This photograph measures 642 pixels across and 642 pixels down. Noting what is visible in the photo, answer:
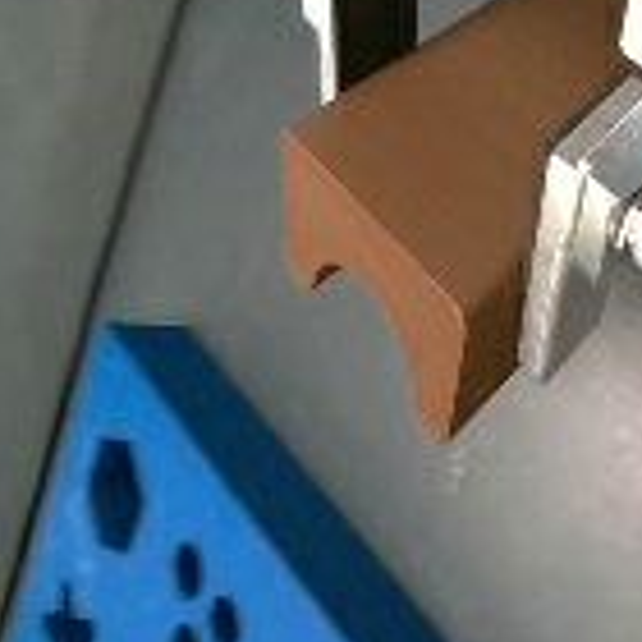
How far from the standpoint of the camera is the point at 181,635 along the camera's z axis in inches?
12.62

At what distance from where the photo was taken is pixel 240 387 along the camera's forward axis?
36.5 cm

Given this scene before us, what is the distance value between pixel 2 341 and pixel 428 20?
285 millimetres

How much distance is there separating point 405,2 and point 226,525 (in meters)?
0.193

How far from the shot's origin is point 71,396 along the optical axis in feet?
1.489

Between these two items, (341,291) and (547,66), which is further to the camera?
(341,291)

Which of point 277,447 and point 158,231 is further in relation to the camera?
point 158,231

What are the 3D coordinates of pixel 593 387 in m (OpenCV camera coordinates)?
(0.100, 0.018, 0.252)

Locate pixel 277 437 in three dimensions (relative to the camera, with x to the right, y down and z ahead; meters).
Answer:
(-0.020, 0.042, 0.348)

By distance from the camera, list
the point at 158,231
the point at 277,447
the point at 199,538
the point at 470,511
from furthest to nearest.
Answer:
the point at 158,231
the point at 277,447
the point at 199,538
the point at 470,511

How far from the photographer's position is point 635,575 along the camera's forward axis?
0.240 meters

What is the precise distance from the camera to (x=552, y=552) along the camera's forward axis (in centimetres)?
26.0

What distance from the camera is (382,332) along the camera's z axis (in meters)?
0.312

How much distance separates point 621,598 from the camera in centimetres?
24.3

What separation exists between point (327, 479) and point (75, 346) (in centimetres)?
19.2

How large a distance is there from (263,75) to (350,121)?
0.230m

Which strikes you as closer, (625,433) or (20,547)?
(625,433)

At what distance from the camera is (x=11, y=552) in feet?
1.573

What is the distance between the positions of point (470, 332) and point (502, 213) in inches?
0.85

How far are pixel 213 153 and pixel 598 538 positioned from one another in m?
0.239

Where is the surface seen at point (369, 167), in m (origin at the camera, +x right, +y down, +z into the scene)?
(0.009, -0.021, 0.135)

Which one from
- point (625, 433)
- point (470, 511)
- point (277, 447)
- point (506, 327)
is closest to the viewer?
point (506, 327)

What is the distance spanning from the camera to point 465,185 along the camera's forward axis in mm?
134
